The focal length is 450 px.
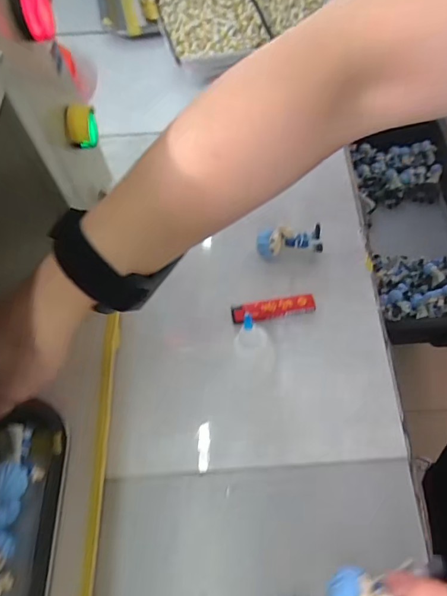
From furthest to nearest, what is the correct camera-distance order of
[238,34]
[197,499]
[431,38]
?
[238,34] > [197,499] > [431,38]

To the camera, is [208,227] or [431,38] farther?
[208,227]

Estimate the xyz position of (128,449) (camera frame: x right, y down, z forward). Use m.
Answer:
(-0.079, 0.127, 0.374)

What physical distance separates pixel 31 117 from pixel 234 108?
0.450 ft

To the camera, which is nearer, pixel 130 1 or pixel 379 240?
pixel 130 1

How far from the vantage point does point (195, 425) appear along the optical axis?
1.250 ft

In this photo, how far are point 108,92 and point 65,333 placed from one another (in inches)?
17.90

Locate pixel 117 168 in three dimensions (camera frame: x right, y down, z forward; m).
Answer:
(-0.122, -0.150, 0.557)

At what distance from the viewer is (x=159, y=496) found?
35.0cm

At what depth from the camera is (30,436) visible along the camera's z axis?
353 millimetres

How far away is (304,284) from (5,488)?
300mm

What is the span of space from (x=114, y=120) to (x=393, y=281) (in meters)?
0.628

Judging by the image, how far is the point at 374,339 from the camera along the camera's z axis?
1.336ft

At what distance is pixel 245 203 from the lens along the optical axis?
0.275m

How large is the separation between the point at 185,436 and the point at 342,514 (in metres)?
0.142

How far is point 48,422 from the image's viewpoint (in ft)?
1.198

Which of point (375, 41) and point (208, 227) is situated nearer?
point (375, 41)

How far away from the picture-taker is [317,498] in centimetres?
33.6

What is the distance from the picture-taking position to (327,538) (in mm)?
321

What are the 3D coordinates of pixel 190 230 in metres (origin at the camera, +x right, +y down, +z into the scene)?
(-0.018, -0.039, 0.272)

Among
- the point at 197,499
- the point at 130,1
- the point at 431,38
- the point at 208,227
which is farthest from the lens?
the point at 130,1

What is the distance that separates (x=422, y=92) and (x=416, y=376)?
3.247 ft

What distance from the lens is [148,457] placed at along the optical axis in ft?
1.208
